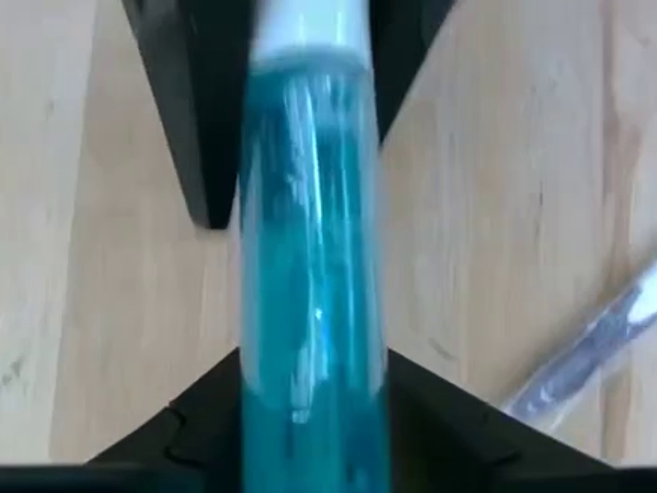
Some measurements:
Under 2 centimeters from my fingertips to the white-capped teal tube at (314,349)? no
